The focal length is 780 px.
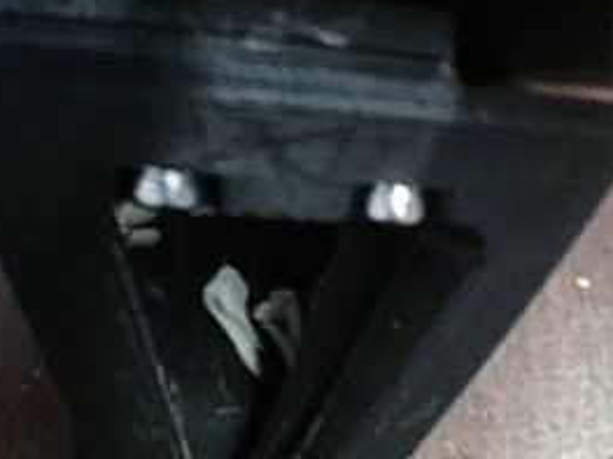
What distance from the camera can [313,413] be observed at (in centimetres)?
9.2

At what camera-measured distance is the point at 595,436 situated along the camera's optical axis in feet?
0.404

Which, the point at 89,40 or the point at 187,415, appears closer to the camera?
the point at 89,40

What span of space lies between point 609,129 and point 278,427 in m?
0.056

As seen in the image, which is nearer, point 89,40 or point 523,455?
point 89,40

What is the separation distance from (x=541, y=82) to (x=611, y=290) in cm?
8.6

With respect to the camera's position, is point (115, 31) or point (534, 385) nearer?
point (115, 31)

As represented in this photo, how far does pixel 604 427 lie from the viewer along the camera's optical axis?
0.407ft

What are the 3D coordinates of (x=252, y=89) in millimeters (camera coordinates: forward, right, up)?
(61, -4, 11)

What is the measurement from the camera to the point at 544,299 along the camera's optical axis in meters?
0.138

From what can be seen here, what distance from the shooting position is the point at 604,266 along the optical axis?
141 mm

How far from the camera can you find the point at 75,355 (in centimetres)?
7.1

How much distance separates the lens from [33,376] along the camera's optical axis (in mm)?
129

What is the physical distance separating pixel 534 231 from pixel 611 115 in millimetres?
13

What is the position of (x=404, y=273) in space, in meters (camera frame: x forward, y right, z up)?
(0.081, 0.010, -0.005)

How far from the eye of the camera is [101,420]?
0.077m

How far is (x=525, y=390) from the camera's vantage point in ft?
0.421

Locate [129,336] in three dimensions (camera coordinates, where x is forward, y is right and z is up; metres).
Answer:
(0.071, -0.016, -0.010)

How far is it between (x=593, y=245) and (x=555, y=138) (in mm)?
82
